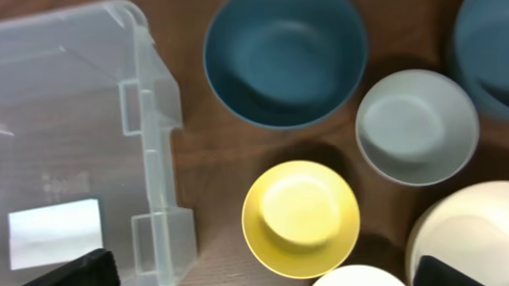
Gripper's leading side when heading for the yellow cup at pixel (x=301, y=221), camera view: right or left?
Answer:
right
For someone standing behind the camera and looking the same way, is the container at pixel (x=67, y=109) to their left or right?
Answer:
left
